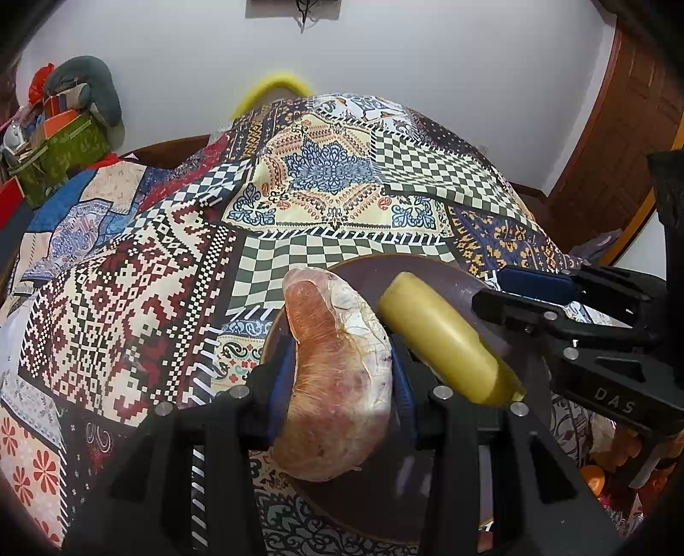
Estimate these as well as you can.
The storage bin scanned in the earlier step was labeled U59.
Let me know whether the point at [340, 249] is farther from the camera than 30 centimeters. Return a boolean. -> False
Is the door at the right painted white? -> No, the door at the right is brown.
Check which of the dark purple plate at [432, 269] and the curved reddish-brown fruit slice at [337, 377] is farther from the camera. -> The more distant is the dark purple plate.
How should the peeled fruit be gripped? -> Close the jaws slowly and gently around its sides, since it's soft and could be crushed.
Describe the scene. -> A black gripper is around a peeled citrus-like piece over a dark round plate, with a yellowish cylindrical piece beside it. The plate rests on a colorful patchwork-patterned cloth. Behind are a pale wall, a brown door and a pile of assorted items on the left.
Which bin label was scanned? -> The scanned bin label was U59.
